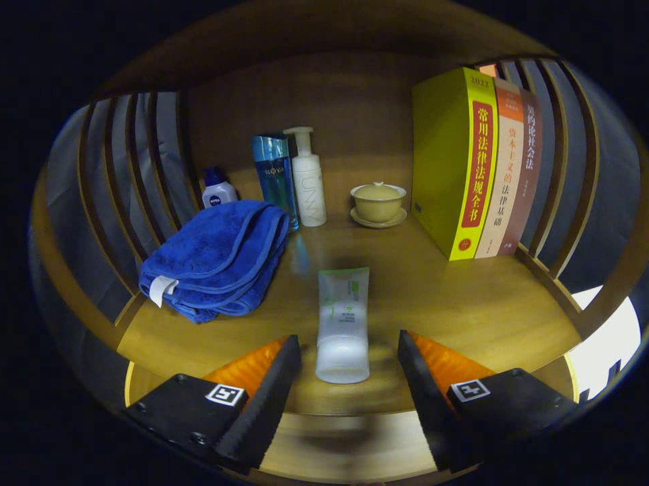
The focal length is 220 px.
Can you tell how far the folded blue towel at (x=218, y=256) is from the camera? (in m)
Approximately 0.223 m

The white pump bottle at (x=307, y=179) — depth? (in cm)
Approximately 33.1 cm

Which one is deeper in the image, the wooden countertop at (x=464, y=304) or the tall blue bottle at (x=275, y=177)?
The tall blue bottle

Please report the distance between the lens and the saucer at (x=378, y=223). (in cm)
Approximately 33.2 cm

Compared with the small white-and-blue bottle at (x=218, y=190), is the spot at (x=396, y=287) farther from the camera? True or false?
False

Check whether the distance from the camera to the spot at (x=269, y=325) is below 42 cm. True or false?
True

